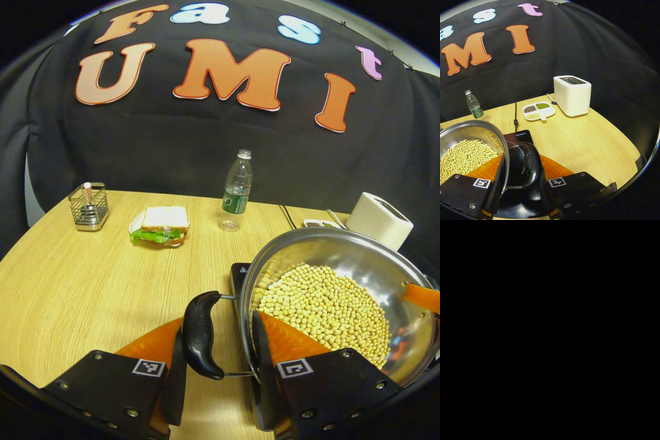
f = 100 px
Operator: Identify whichever of point (x=597, y=96) and the wooden table at (x=584, y=140) lies farther from the camera.
Robot: point (x=597, y=96)
Operator: Depth reading at point (x=494, y=114) (centimetres)?
Robot: 52.8 cm
Operator: For my depth test, please say which of point (x=554, y=99) and point (x=585, y=86) is the farther object.
Robot: point (x=554, y=99)
Operator: Work out which of point (x=568, y=150) and point (x=552, y=71) is closer to the camera.
Robot: point (x=568, y=150)
Operator: What is the depth value of point (x=533, y=130) (centimetres)?
Robot: 38.4 cm
